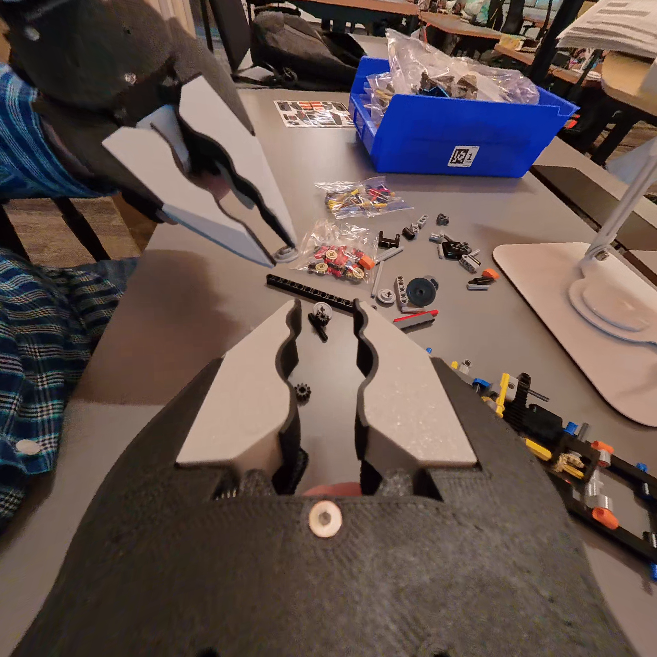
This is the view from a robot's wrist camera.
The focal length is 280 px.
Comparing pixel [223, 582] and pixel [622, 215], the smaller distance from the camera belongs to pixel [223, 582].
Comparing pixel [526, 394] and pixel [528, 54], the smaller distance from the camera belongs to pixel [526, 394].
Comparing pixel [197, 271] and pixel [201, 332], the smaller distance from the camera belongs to pixel [201, 332].
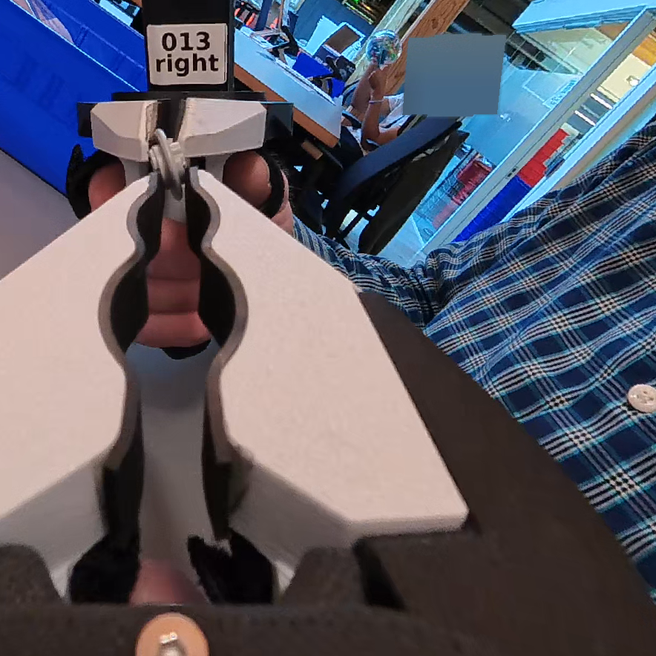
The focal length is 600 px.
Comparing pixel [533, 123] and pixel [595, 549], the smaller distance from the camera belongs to pixel [595, 549].
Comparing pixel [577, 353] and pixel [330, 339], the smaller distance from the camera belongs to pixel [330, 339].
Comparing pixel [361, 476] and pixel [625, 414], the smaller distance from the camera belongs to pixel [361, 476].
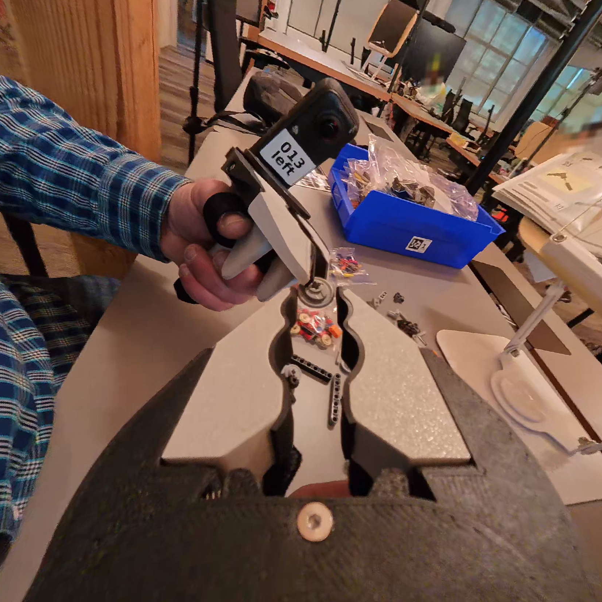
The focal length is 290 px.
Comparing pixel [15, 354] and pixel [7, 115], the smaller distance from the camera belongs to pixel [15, 354].
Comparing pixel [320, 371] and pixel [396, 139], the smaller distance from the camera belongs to pixel [320, 371].
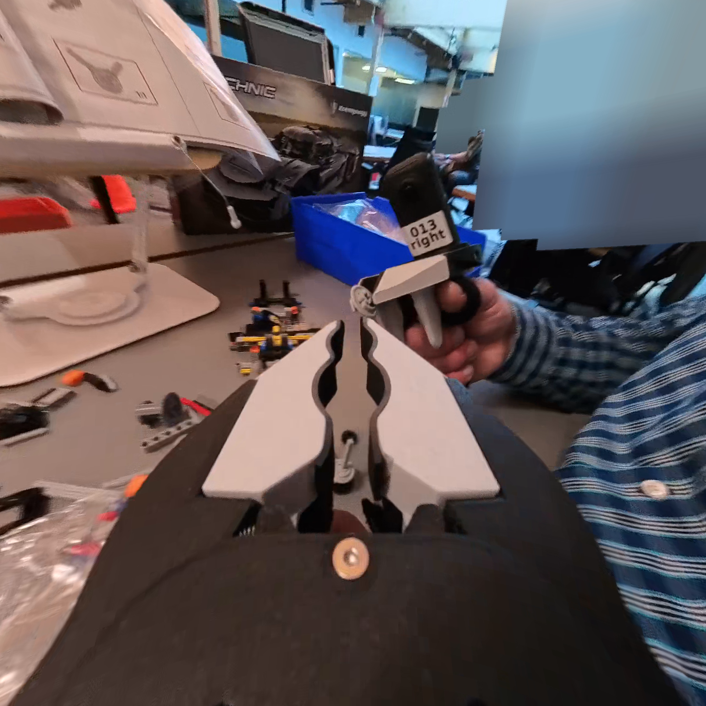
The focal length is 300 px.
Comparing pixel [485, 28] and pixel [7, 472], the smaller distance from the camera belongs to pixel [7, 472].
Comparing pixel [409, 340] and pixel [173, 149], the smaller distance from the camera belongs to pixel [409, 340].
